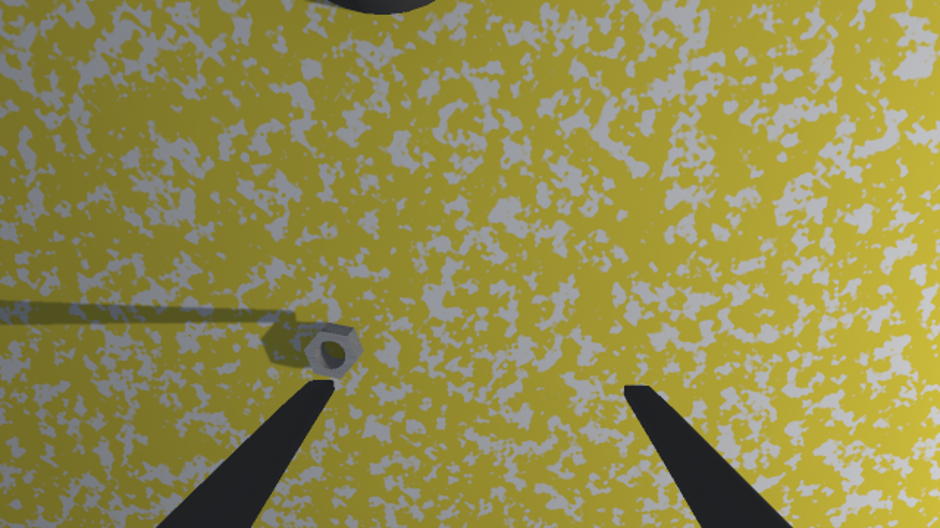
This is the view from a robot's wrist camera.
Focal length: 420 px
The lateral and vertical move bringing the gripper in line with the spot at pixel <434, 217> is 18 millimetres left and 43 millimetres up.
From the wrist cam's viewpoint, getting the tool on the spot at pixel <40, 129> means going up.
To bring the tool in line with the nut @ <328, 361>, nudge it left.
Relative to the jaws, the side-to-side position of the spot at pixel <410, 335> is 29 millimetres left.
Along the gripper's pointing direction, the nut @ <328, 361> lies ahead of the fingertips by 51 millimetres.
